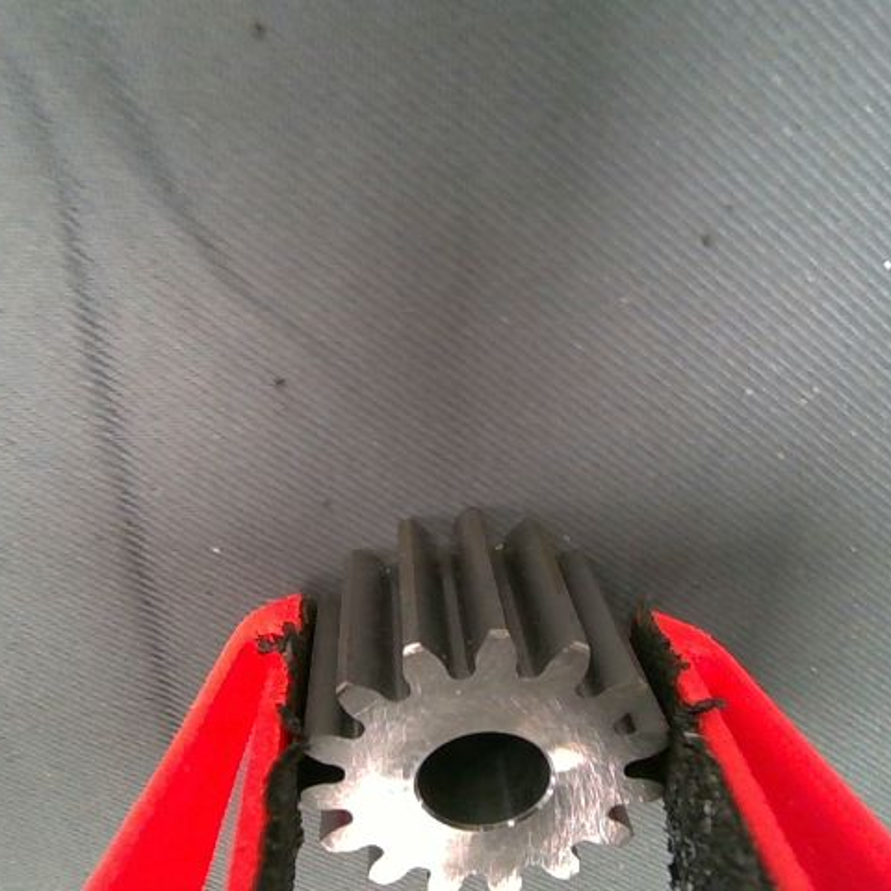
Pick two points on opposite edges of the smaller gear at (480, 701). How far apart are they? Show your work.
True size: about 3.7 cm
Endpoints: (309, 694), (658, 709)
Size in the image = sqrt((658 - 309)^2 + (709 - 694)^2) = 349 px
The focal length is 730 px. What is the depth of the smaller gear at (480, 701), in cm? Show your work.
Distance from the camera = focal length * true size / size in the image = 730 * 3.7 / 349 = 7.7 cm
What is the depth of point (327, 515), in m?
0.095
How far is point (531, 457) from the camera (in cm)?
9.2
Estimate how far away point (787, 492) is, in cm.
9.7
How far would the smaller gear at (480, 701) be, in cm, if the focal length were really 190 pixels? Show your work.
Distance from the camera = focal length * true size / size in the image = 190 * 3.7 / 349 = 2.0 cm
